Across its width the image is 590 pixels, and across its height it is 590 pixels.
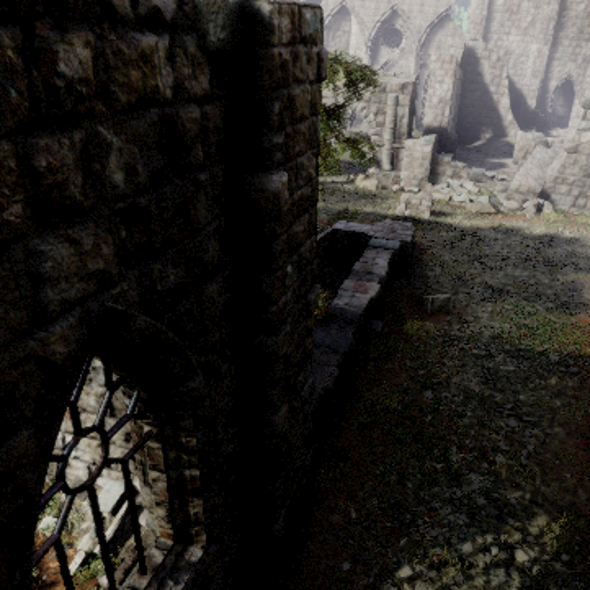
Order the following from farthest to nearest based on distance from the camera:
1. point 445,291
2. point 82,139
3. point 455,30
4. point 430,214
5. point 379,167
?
point 455,30 > point 379,167 > point 430,214 > point 445,291 > point 82,139

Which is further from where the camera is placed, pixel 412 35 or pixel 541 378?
pixel 412 35

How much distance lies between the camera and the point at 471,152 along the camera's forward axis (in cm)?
2974

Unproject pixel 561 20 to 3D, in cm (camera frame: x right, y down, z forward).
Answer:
(1937, -1999, 3458)

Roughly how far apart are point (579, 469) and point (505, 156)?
25125 millimetres

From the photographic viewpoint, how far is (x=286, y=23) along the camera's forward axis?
4.29 m

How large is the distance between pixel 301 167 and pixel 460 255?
13.0 m

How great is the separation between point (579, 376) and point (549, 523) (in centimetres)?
437

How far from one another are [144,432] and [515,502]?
5.87m

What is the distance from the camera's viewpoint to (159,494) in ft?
17.1

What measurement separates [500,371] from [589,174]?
583 inches

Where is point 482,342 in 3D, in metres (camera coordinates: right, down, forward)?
(4.54, 1.13, 12.02)

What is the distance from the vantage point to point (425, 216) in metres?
20.3

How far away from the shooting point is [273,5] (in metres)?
4.02

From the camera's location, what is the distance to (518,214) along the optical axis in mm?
21281

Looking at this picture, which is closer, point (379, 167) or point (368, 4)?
point (379, 167)

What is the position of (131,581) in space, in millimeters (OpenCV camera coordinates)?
(-1410, 2559, 5127)

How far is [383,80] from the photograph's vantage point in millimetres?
22903

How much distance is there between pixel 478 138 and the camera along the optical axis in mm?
31444

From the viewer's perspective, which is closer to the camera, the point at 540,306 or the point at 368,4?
the point at 540,306

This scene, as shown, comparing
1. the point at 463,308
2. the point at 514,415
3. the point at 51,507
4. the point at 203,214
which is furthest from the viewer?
the point at 463,308

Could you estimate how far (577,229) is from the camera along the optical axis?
64.5ft

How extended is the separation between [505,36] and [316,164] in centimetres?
3912
